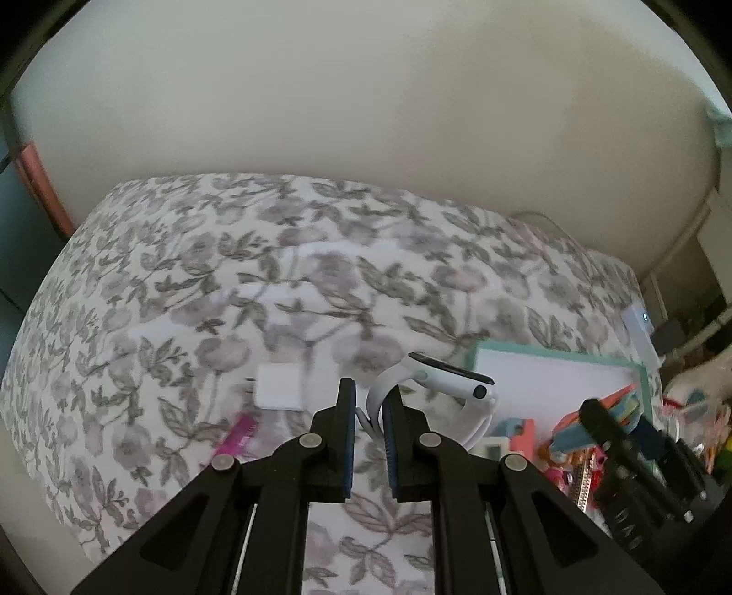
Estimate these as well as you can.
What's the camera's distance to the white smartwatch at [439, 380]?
The camera is 4.0 in from the white smartwatch at [439, 380].
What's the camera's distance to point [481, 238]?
The camera is 14.4 in from point [481, 238].
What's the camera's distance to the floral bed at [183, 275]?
The camera is 12.8 in from the floral bed at [183, 275].
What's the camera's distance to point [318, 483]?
The camera is 2.6 in from point [318, 483].
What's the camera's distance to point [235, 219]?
The camera is 14.8 in from point [235, 219].
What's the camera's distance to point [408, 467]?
The camera is 2.8 in from point [408, 467].
